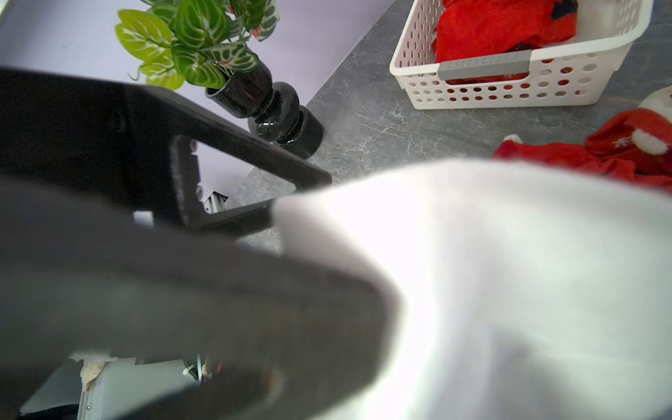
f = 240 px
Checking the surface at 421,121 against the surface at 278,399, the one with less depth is the surface at 278,399.
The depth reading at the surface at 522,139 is 26 centimeters.
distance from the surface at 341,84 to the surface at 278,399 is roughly 49 centimeters
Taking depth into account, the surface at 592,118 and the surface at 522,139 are 6 centimeters apart.
